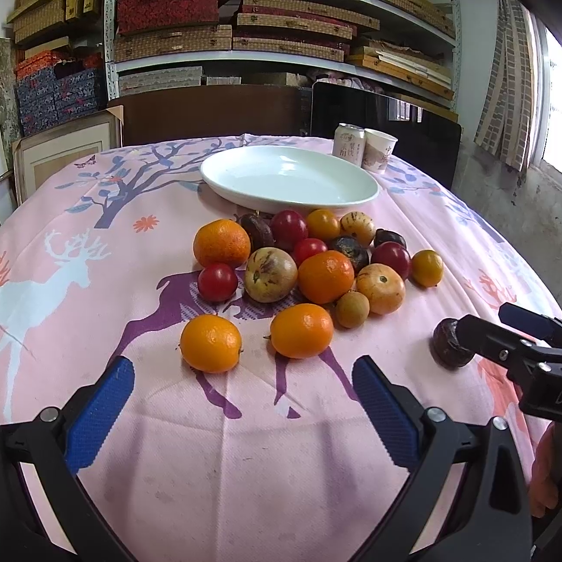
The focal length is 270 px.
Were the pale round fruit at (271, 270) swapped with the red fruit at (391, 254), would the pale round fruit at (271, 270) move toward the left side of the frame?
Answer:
no
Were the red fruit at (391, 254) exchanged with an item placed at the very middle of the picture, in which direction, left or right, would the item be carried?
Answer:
right
